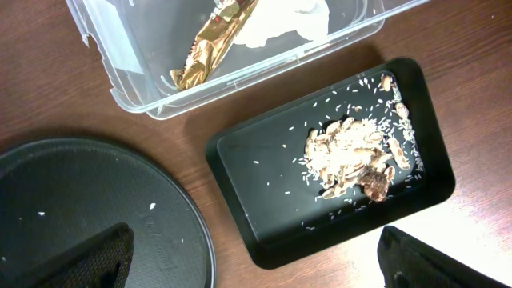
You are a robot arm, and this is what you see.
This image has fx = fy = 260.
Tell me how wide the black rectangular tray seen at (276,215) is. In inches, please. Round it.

I'd say 7 in.

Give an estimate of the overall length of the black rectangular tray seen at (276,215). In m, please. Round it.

Somewhere around 0.27 m.

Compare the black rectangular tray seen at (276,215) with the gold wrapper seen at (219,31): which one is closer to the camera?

Pretty sure it's the gold wrapper.

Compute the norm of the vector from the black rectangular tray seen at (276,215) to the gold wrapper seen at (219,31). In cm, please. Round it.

I'd say 24 cm.

